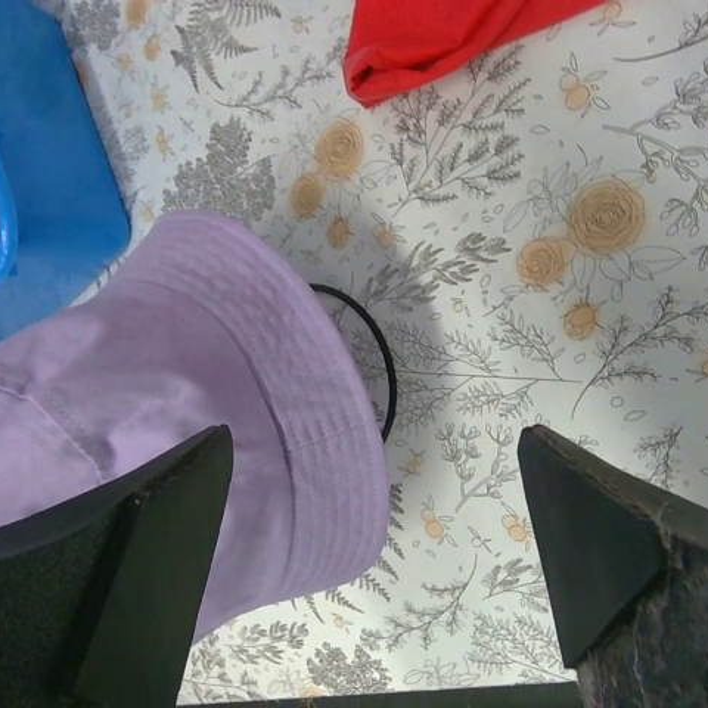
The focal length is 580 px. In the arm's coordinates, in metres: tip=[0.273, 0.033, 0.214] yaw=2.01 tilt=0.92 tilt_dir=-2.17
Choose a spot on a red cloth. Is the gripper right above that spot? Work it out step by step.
Red cloth: at (407, 43)
Going straight down, the gripper lands at: (583, 358)
Error right in the image ~ -0.091 m
Error up in the image ~ 0.173 m
Image right, in the arm's axes = (cos(yaw), sin(yaw)) = (cos(2.01), sin(2.01)) = (-0.425, 0.905)
Image up, in the arm's axes = (-sin(yaw), cos(yaw)) = (-0.905, -0.425)
Move = error right * image right + error up * image up = -0.091 * (-0.425, 0.905) + 0.173 * (-0.905, -0.425) = (-0.118, -0.156) m
New position = tip + move = (0.273, 0.033) + (-0.118, -0.156) = (0.155, -0.123) m
Distance to move = sqrt((-0.118)**2 + (-0.156)**2) = 0.196 m
Lined up (within 0.02 m)? 0.196 >= 0.02, so no
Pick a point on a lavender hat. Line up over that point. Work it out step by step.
Lavender hat: at (207, 335)
Going straight down, the gripper lands at: (583, 358)
Error right in the image ~ -0.124 m
Error up in the image ~ 0.018 m
Image right, in the arm's axes = (cos(yaw), sin(yaw)) = (cos(2.01), sin(2.01)) = (-0.425, 0.905)
Image up, in the arm's axes = (-sin(yaw), cos(yaw)) = (-0.905, -0.425)
Move = error right * image right + error up * image up = -0.124 * (-0.425, 0.905) + 0.018 * (-0.905, -0.425) = (0.036, -0.120) m
New position = tip + move = (0.273, 0.033) + (0.036, -0.120) = (0.309, -0.087) m
Distance to move = sqrt(0.036**2 + (-0.120)**2) = 0.125 m
Lined up already (within 0.02 m)? 0.125 >= 0.02, so no
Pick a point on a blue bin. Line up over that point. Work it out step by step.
Blue bin: at (59, 217)
Going straight down, the gripper lands at: (583, 358)
Error right in the image ~ -0.381 m
Error up in the image ~ 0.095 m
Image right, in the arm's axes = (cos(yaw), sin(yaw)) = (cos(2.01), sin(2.01)) = (-0.425, 0.905)
Image up, in the arm's axes = (-sin(yaw), cos(yaw)) = (-0.905, -0.425)
Move = error right * image right + error up * image up = -0.381 * (-0.425, 0.905) + 0.095 * (-0.905, -0.425) = (0.076, -0.385) m
New position = tip + move = (0.273, 0.033) + (0.076, -0.385) = (0.349, -0.352) m
Distance to move = sqrt(0.076**2 + (-0.385)**2) = 0.392 m
Lined up already (within 0.02 m)? 0.392 >= 0.02, so no
